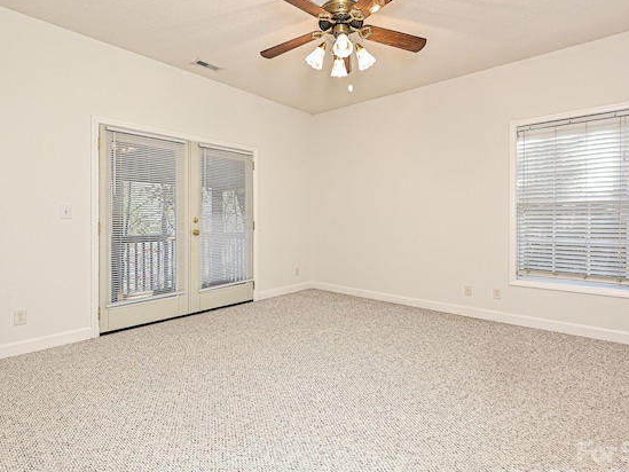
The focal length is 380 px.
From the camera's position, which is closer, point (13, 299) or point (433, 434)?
point (433, 434)

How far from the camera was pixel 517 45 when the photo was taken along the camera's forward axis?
3.27 m

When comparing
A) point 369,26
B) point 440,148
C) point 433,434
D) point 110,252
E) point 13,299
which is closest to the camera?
point 433,434

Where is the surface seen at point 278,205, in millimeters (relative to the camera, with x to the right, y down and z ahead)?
(-473, -414, 5122)

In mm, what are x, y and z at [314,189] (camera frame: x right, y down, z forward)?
(8, -686, 5550)

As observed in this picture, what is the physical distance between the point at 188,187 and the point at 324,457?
3.16m

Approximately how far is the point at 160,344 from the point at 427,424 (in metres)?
2.26

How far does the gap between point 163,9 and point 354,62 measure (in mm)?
1828

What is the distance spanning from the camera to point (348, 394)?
2261 millimetres

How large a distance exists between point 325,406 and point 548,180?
299 centimetres

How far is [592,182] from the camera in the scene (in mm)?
3285

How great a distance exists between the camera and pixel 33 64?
3043 mm

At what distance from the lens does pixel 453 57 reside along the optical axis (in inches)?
140

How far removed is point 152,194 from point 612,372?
4.09m

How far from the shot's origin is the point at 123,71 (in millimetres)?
3561

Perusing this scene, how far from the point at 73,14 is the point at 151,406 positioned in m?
2.92

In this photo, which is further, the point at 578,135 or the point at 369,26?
the point at 578,135

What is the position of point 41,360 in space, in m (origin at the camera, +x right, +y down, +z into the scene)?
(-2.01, 0.92, 2.87)

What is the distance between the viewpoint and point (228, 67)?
390 cm

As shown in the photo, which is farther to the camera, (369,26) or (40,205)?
(40,205)

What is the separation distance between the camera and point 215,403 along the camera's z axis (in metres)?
2.16

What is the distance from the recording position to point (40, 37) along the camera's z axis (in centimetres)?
307

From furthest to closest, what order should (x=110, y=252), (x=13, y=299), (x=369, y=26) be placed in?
(x=110, y=252) > (x=13, y=299) > (x=369, y=26)
